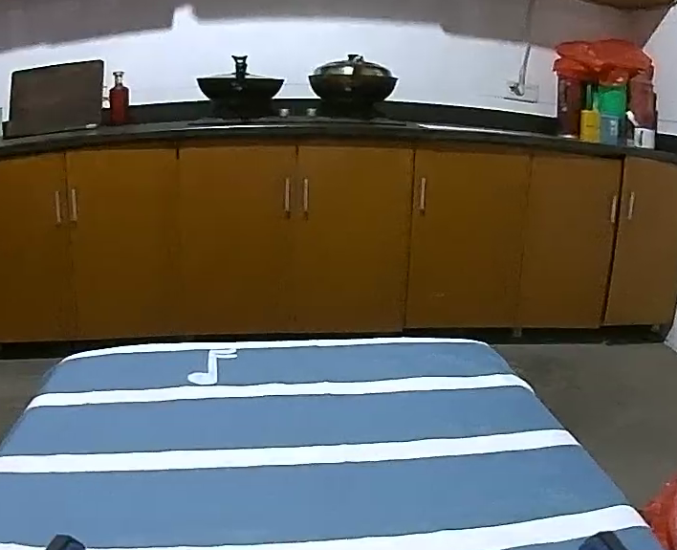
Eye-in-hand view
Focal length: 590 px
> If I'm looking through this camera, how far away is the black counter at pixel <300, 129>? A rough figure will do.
Its depth is about 1.8 metres.
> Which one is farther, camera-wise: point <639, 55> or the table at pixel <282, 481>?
Point <639, 55>, by depth.
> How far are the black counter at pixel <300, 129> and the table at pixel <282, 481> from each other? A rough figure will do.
Estimated: 1.5 metres.
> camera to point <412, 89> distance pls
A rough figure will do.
Looks like 2.3 metres.
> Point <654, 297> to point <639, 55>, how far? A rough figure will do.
1.1 metres or so.
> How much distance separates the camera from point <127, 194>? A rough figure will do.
It's 1.8 metres away.
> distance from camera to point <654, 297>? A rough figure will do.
2.1 metres, roughly.
